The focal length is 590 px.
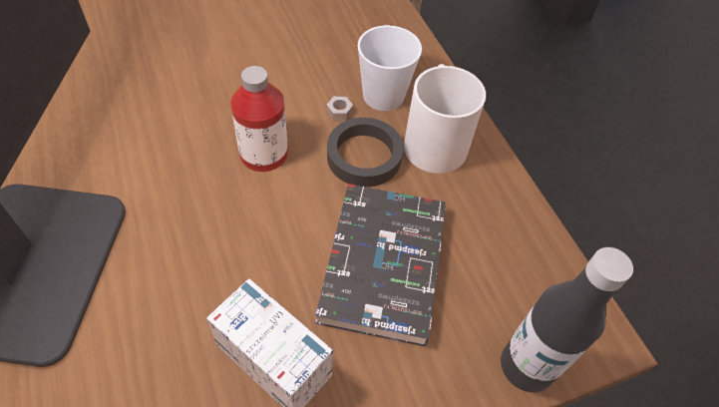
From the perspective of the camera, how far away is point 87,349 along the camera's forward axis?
63.9cm

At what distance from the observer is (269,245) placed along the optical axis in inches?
28.48

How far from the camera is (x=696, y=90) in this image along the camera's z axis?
213.1 centimetres

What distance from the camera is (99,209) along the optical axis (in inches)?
28.61

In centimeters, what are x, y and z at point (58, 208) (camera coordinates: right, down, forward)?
(-37.3, 0.7, 72.4)

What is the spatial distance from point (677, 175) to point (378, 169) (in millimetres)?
1505

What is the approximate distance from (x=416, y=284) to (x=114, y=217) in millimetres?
376

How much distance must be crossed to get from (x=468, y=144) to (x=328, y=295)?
274 mm

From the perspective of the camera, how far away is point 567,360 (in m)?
0.560

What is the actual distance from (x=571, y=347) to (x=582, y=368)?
14.8 cm

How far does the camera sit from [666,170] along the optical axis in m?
1.916

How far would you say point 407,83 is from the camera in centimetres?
82.2

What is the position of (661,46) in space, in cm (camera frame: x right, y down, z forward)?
(113.7, -59.2, 225.6)

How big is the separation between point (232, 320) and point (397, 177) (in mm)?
311

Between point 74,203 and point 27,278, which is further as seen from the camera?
point 74,203

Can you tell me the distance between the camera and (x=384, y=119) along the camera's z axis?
85.0 centimetres

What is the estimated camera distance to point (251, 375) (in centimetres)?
62.0

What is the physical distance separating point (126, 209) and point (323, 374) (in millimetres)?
336

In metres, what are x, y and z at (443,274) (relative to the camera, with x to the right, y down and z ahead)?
(0.100, 0.085, 0.715)
